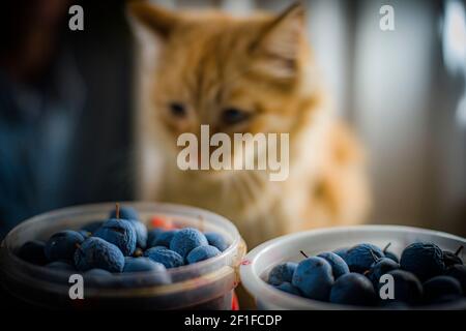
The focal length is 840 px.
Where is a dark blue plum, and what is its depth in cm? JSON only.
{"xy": [98, 256], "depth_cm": 47.8}
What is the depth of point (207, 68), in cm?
60.3
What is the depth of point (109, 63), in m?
0.643
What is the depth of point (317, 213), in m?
0.659
